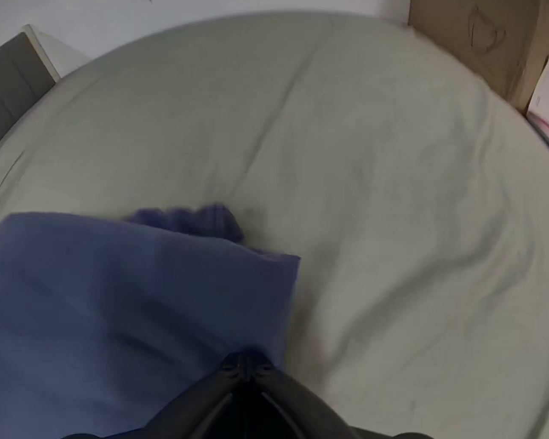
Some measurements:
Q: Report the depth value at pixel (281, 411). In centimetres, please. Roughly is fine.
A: It's about 6cm away.
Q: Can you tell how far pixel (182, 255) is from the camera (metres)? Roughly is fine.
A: That's 0.12m.
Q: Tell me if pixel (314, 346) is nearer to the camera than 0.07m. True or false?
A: false
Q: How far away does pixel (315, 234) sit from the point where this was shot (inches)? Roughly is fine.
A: The depth is 5in.
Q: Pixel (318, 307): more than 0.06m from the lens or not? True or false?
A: true
